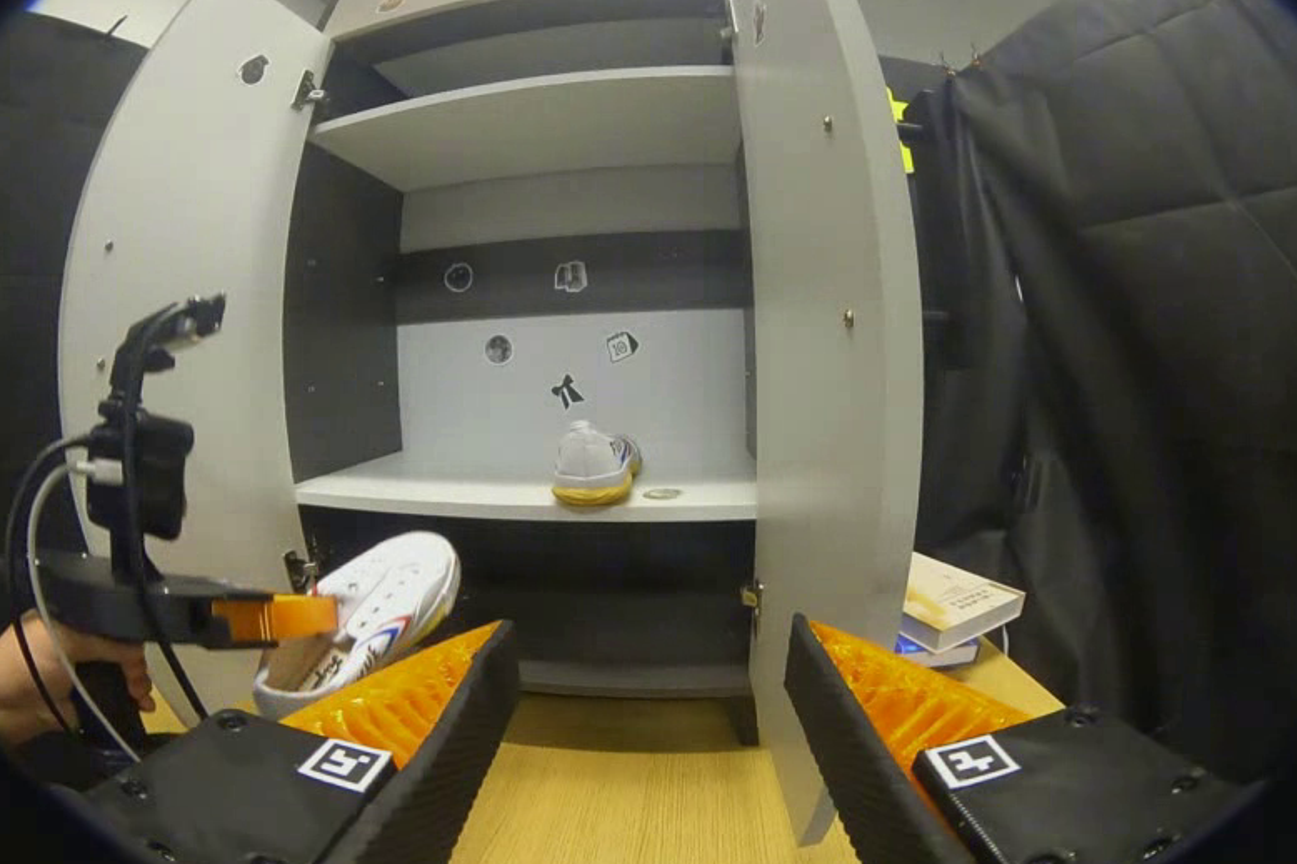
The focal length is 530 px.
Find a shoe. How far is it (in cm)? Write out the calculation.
Location: (602, 457)
Endpoints: (557, 454), (631, 484)
Size in the image = sqrt((631 - 557)^2 + (484 - 454)^2) = 80 px
True size: about 6.7 cm
Depth = focal length * true size / size in the image = 530 * 6.7 / 80 = 44.4 cm
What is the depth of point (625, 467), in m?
0.45
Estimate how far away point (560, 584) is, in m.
0.64
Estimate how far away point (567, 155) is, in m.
0.61
